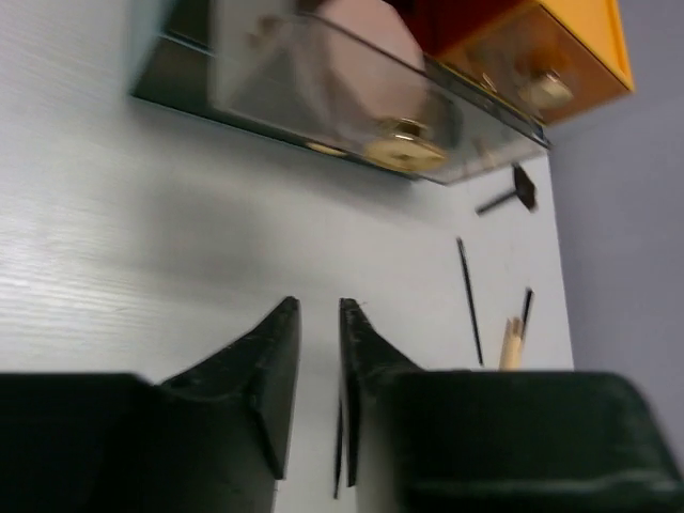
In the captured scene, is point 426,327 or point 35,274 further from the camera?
point 426,327

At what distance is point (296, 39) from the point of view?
14.3 centimetres

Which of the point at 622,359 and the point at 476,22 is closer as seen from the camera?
the point at 476,22

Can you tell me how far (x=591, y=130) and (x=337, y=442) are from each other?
2.555 feet

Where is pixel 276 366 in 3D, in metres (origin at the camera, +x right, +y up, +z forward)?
(-0.012, -0.022, 0.087)

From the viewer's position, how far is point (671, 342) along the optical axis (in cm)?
64.2

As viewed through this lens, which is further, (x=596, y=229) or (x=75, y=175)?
(x=596, y=229)

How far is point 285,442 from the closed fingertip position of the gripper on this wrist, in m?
0.054

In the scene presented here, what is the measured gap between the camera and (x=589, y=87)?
0.331 m

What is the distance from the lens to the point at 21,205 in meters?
0.259

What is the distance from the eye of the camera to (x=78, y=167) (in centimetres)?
28.4

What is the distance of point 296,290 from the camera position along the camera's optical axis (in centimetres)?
37.5

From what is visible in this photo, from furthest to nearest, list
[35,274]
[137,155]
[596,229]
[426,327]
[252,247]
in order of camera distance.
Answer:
[596,229], [426,327], [252,247], [137,155], [35,274]

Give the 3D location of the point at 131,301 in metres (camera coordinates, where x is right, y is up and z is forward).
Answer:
(-0.140, -0.029, 0.288)

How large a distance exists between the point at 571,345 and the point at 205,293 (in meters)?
0.682

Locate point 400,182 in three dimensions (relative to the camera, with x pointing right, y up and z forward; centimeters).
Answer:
(7.9, 9.3, 49.8)

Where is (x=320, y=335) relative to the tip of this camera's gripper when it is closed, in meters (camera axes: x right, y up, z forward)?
(-0.007, -0.051, 0.232)

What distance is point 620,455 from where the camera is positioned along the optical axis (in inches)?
1.17

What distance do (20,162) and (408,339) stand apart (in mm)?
369

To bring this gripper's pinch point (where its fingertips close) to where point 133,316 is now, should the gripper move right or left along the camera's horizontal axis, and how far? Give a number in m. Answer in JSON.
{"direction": "left", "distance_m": 0.133}

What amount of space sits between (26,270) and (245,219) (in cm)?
15.8

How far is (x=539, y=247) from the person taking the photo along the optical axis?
69.5cm

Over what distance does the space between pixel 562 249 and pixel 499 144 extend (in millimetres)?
693

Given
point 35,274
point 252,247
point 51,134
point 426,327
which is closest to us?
point 35,274

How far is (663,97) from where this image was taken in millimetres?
719

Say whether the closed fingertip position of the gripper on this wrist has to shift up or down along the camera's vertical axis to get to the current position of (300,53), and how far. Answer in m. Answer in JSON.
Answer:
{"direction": "up", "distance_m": 0.091}

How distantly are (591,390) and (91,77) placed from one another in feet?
1.183
